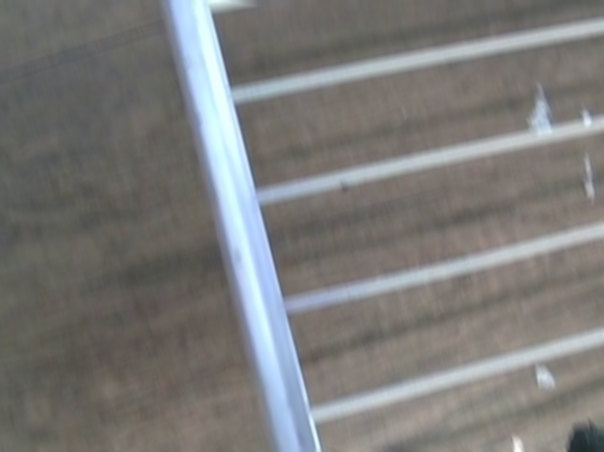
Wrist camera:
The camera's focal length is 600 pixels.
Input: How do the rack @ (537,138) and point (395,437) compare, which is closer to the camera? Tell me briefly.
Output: Point (395,437), by the look of it.
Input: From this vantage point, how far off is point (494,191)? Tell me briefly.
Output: Roughly 20 cm from the viewpoint.
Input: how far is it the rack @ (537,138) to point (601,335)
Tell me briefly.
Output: Close to 7 cm.
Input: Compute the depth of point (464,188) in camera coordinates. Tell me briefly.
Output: 19 cm from the camera.
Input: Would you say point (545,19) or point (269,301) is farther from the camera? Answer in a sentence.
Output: The more distant is point (545,19).
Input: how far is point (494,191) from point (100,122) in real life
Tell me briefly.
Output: Approximately 13 cm.
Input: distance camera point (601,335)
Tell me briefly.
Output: Roughly 19 cm.
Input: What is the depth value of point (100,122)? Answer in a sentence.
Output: Its depth is about 18 cm.
